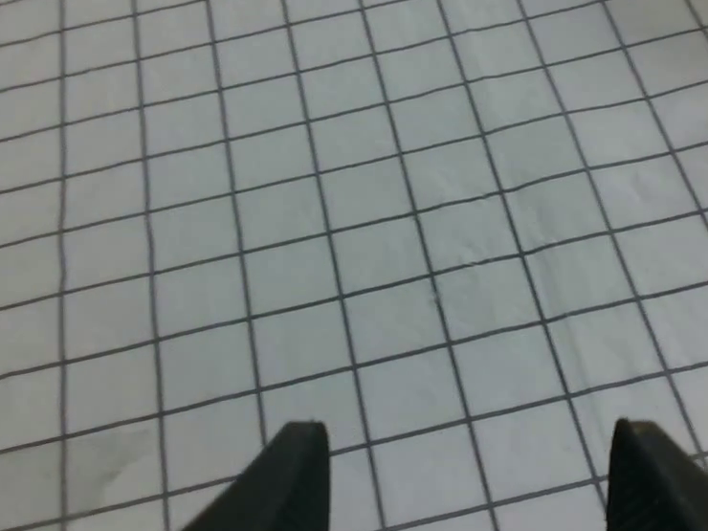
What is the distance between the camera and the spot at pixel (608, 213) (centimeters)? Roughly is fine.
46 centimeters.
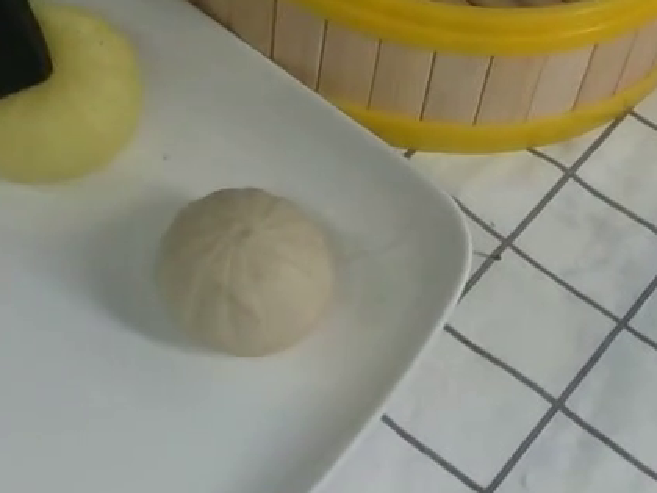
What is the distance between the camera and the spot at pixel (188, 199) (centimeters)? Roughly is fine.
47 centimeters.
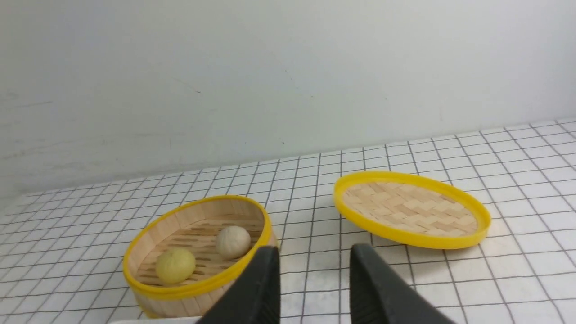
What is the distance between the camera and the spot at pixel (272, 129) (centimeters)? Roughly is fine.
91 centimeters.
